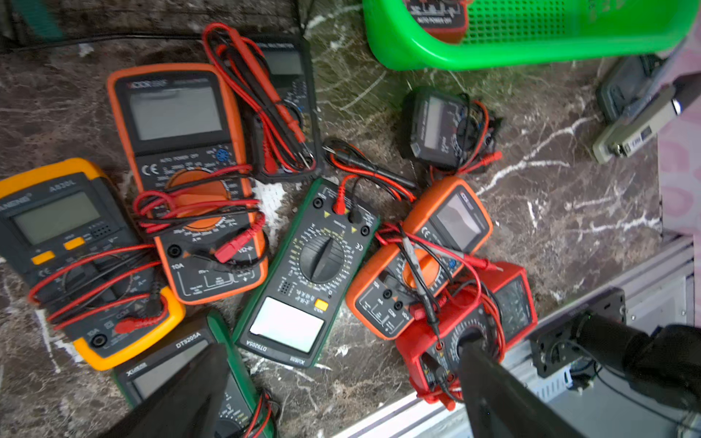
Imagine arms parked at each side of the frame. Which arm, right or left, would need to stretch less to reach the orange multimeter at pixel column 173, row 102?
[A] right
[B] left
B
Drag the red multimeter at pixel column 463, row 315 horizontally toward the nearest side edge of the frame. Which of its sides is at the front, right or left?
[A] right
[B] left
A
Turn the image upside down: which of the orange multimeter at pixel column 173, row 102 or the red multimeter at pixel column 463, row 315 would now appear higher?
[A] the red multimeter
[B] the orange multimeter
A
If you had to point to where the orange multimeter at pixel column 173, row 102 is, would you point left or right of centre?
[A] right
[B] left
B
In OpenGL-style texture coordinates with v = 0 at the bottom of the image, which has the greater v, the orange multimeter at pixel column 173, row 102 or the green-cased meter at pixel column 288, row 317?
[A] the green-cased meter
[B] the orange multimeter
B
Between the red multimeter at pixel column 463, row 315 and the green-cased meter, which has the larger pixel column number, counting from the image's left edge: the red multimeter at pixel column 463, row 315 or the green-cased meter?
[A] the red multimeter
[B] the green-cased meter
A
